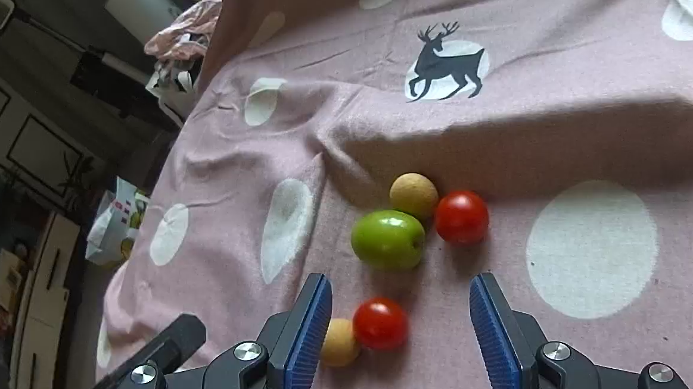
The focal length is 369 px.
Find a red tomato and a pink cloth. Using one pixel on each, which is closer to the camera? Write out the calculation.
Red tomato: at (461, 217), depth ~ 18.0 cm
Pink cloth: at (671, 148), depth ~ 14.7 cm
Comparison: 14.7 < 18.0
Closer to the camera: pink cloth
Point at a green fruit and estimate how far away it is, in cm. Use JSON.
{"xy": [388, 239], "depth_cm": 18.5}
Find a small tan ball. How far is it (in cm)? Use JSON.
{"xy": [415, 194], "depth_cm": 20.0}
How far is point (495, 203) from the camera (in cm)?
19.8
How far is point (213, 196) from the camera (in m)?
0.321
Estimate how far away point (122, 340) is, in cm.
28.2
